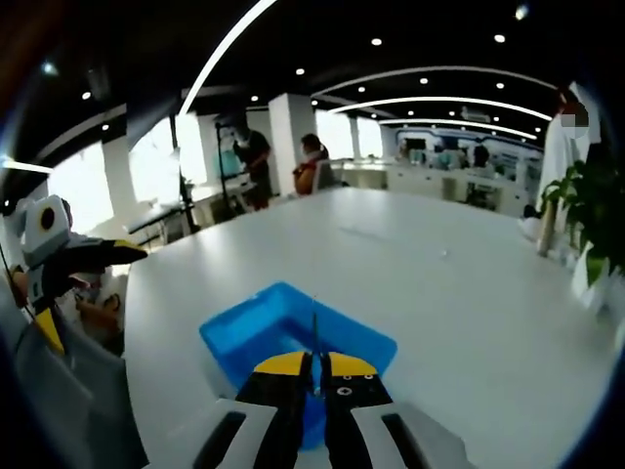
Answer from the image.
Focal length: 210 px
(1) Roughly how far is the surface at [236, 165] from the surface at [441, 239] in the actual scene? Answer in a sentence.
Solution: The actual distance between the surface at [236, 165] and the surface at [441, 239] is close to 1.879 meters.
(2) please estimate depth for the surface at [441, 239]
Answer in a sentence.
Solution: From the viewpoint of this photo, the surface at [441, 239] is 0.455 meters away.
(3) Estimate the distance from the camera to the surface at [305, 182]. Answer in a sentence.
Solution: The depth of the surface at [305, 182] is 1.724 meters.
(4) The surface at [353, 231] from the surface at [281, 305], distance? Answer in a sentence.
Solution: In the real scene, the surface at [353, 231] and the surface at [281, 305] are separated by 0.349 meters, point to point.
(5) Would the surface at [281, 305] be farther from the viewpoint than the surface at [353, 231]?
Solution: no
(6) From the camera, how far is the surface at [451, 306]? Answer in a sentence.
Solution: The range from the camera to the surface at [451, 306] is 0.252 meters.
